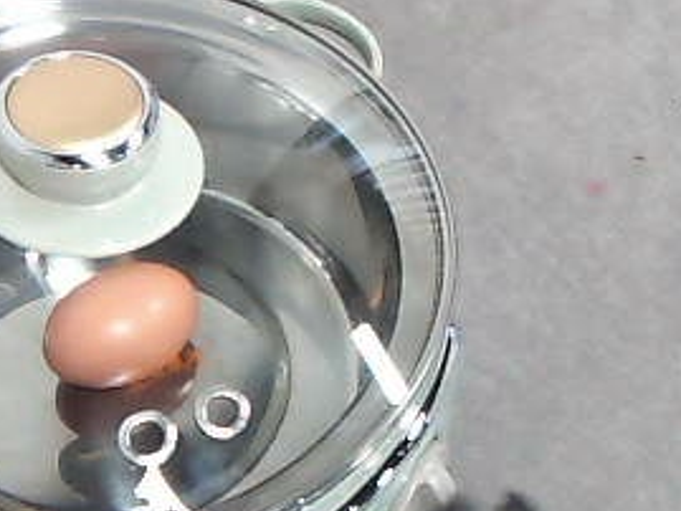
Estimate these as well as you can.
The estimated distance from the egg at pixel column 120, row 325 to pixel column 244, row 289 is 9.7 centimetres.
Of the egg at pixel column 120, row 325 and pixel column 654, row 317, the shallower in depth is the egg at pixel column 120, row 325.
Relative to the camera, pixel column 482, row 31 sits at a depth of 66.4 centimetres.
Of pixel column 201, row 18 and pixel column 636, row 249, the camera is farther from pixel column 636, row 249.
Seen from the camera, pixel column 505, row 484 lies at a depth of 49.5 centimetres.
